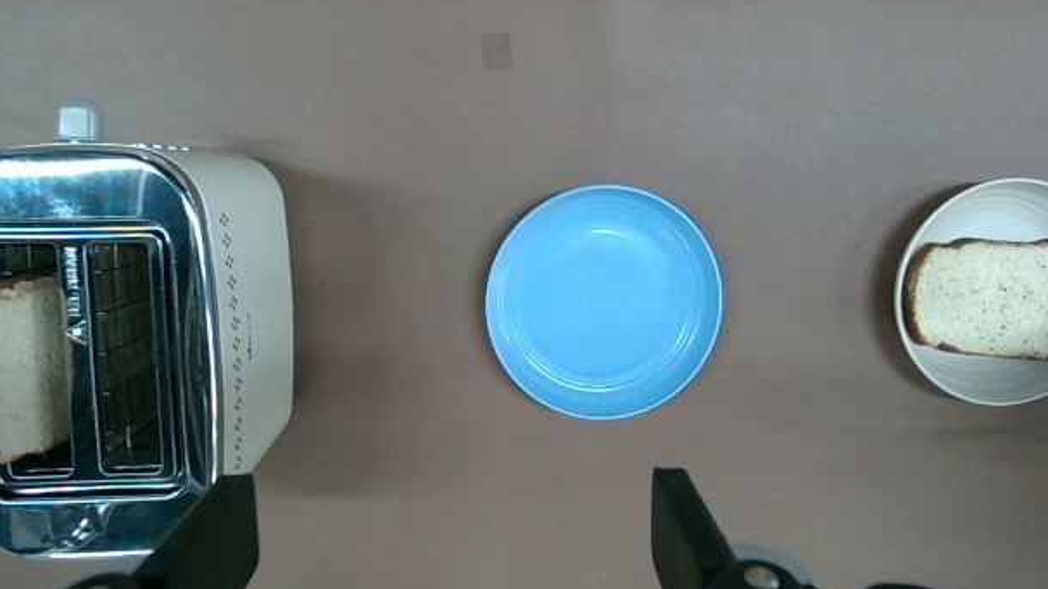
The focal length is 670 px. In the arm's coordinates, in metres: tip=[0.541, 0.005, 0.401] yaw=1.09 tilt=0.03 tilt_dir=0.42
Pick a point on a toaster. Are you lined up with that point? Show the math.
Toaster: at (246, 311)
Spot straight below the gripper: (476, 255)
Offset right in the picture ~ -0.151 m
Offset up in the picture ~ -0.016 m
Picture right, in the arm's axes = (cos(yaw), sin(yaw)) = (cos(1.09), sin(1.09)) = (0.462, 0.887)
Picture up, in the arm's axes = (-sin(yaw), cos(yaw)) = (-0.887, 0.462)
Move = offset right * picture right + offset up * picture up = -0.151 * (0.462, 0.887) + (-0.016) * (-0.887, 0.462) = (-0.056, -0.141) m
Target = tip + move = (0.541, 0.005) + (-0.056, -0.141) = (0.485, -0.136) m
Distance to move = sqrt((-0.056)**2 + (-0.141)**2) = 0.152 m
Lined up (within 0.02 m)? 0.152 >= 0.02, so no
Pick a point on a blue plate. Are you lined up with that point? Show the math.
Blue plate: at (606, 301)
Spot straight below the gripper: (476, 255)
Offset right in the picture ~ 0.110 m
Offset up in the picture ~ -0.043 m
Picture right, in the arm's axes = (cos(yaw), sin(yaw)) = (cos(1.09), sin(1.09)) = (0.462, 0.887)
Picture up, in the arm's axes = (-sin(yaw), cos(yaw)) = (-0.887, 0.462)
Move = offset right * picture right + offset up * picture up = 0.110 * (0.462, 0.887) + (-0.043) * (-0.887, 0.462) = (0.089, 0.078) m
Target = tip + move = (0.541, 0.005) + (0.089, 0.078) = (0.630, 0.083) m
Distance to move = sqrt(0.089**2 + 0.078**2) = 0.118 m
Lined up (within 0.02 m)? 0.118 >= 0.02, so no
